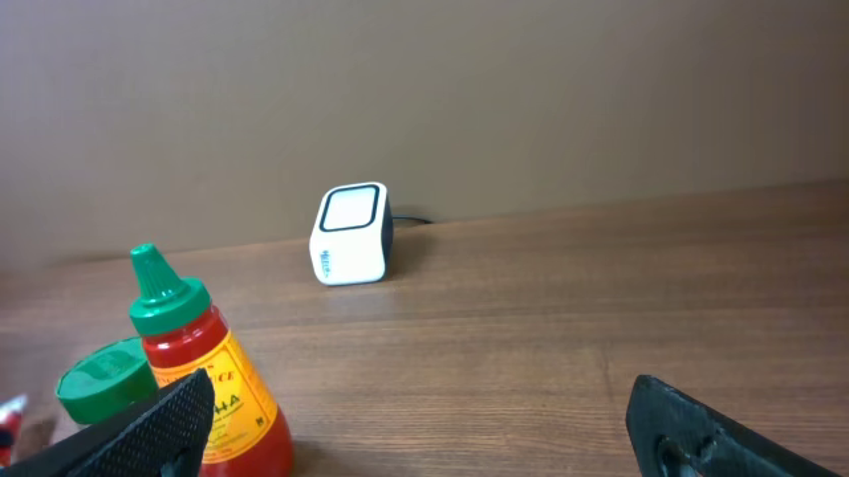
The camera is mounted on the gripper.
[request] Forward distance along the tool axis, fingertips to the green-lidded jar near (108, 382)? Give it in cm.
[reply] 15.2 cm.
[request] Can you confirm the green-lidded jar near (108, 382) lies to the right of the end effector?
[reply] Nope.
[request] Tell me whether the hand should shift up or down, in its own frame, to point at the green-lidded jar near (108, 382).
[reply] Down.
